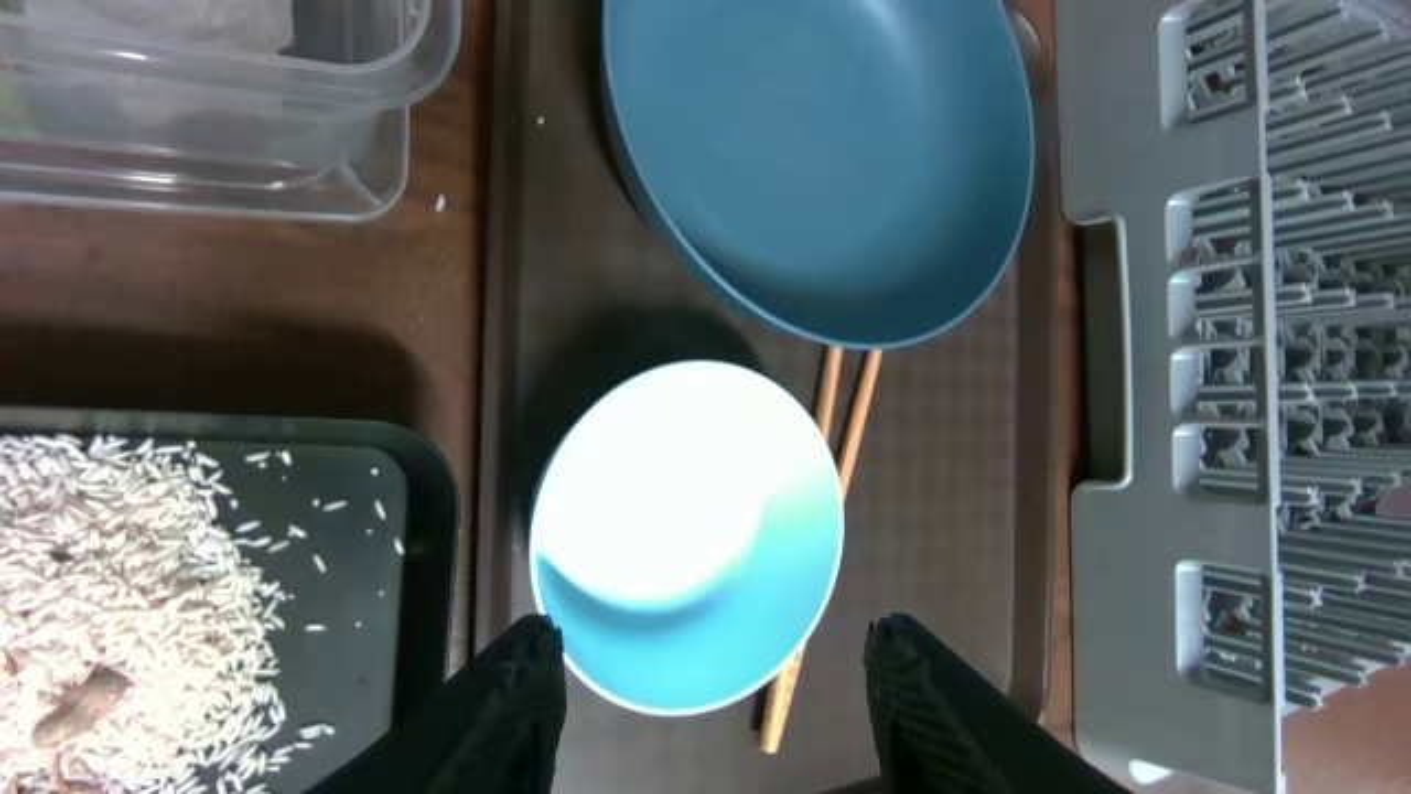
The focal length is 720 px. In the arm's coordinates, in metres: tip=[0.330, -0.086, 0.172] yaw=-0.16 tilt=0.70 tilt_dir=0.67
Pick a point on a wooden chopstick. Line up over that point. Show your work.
Wooden chopstick: at (781, 720)
Where the gripper would land: (455, 511)
Offset right in the image ~ 0.136 m
Offset up in the image ~ -0.096 m
Image right, in the arm's axes = (cos(yaw), sin(yaw)) = (cos(-0.16), sin(-0.16)) = (0.987, -0.159)
Image up, in the arm's axes = (-sin(yaw), cos(yaw)) = (0.159, 0.987)
Move = offset right * image right + offset up * image up = 0.136 * (0.987, -0.159) + (-0.096) * (0.159, 0.987) = (0.119, -0.116) m
Goal = tip + move = (0.330, -0.086) + (0.119, -0.116) = (0.449, -0.202) m
Distance to move = sqrt(0.119**2 + (-0.116)**2) = 0.166 m
Lined up before the move (within 0.02 m)? 0.166 >= 0.02, so no
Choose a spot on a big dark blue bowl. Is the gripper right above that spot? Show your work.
Big dark blue bowl: at (821, 120)
Where the gripper would land: (455, 511)
Offset right in the image ~ 0.152 m
Offset up in the image ~ 0.168 m
Image right, in the arm's axes = (cos(yaw), sin(yaw)) = (cos(-0.16), sin(-0.16)) = (0.987, -0.159)
Image up, in the arm's axes = (-sin(yaw), cos(yaw)) = (0.159, 0.987)
Move = offset right * image right + offset up * image up = 0.152 * (0.987, -0.159) + 0.168 * (0.159, 0.987) = (0.177, 0.142) m
Goal = tip + move = (0.330, -0.086) + (0.177, 0.142) = (0.507, 0.056) m
Distance to move = sqrt(0.177**2 + 0.142**2) = 0.227 m
Lined up (within 0.02 m)? 0.227 >= 0.02, so no
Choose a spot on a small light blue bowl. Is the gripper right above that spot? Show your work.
Small light blue bowl: at (684, 596)
Where the gripper would land: (455, 511)
Offset right in the image ~ 0.087 m
Offset up in the image ~ -0.037 m
Image right, in the arm's axes = (cos(yaw), sin(yaw)) = (cos(-0.16), sin(-0.16)) = (0.987, -0.159)
Image up, in the arm's axes = (-sin(yaw), cos(yaw)) = (0.159, 0.987)
Move = offset right * image right + offset up * image up = 0.087 * (0.987, -0.159) + (-0.037) * (0.159, 0.987) = (0.080, -0.050) m
Goal = tip + move = (0.330, -0.086) + (0.080, -0.050) = (0.410, -0.136) m
Distance to move = sqrt(0.080**2 + (-0.050)**2) = 0.094 m
Lined up (within 0.02 m)? 0.094 >= 0.02, so no
